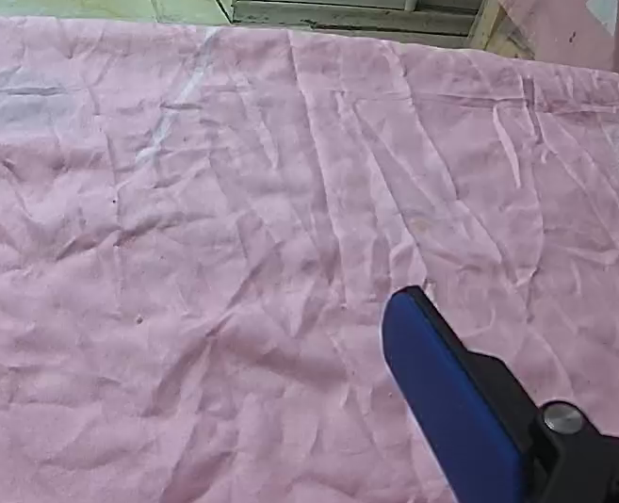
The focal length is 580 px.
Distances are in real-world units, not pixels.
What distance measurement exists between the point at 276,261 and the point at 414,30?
91.06 inches

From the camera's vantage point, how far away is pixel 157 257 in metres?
0.19

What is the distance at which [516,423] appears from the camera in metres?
0.08

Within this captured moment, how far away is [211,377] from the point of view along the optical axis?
0.17 metres

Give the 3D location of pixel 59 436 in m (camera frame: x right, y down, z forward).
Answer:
(-0.062, 0.052, 0.138)

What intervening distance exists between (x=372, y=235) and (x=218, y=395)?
0.309ft

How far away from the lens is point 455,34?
2376 mm

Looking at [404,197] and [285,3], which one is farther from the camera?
[285,3]

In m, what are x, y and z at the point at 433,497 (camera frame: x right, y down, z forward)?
(0.040, 0.072, 0.157)

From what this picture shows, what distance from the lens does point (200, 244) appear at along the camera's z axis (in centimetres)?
20.1

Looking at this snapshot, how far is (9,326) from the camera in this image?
15.5 cm

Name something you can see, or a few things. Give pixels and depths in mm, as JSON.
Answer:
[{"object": "pink bed", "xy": [137, 250], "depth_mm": 191}]

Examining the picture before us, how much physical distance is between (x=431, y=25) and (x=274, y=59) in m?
2.24

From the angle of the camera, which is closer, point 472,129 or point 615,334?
point 615,334

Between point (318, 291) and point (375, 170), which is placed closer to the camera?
point (318, 291)

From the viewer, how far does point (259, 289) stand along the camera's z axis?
0.637ft

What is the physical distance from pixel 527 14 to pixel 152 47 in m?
1.60

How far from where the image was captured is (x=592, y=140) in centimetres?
33.1
